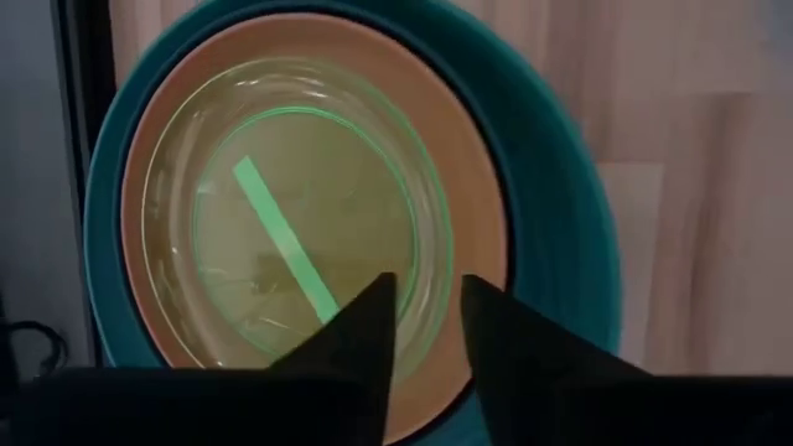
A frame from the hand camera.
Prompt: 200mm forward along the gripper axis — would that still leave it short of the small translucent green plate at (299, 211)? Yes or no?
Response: No

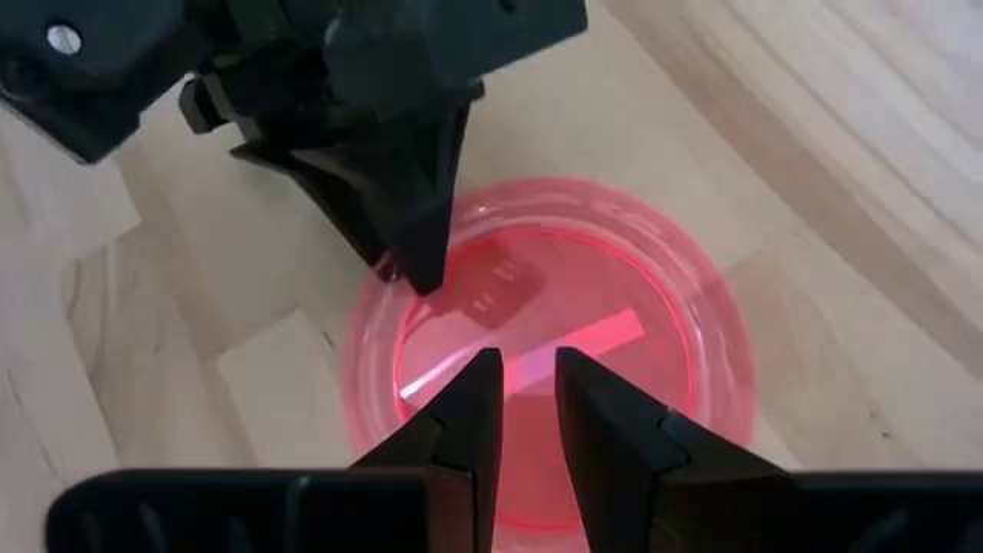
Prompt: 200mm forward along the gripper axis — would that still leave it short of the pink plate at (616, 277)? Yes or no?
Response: No

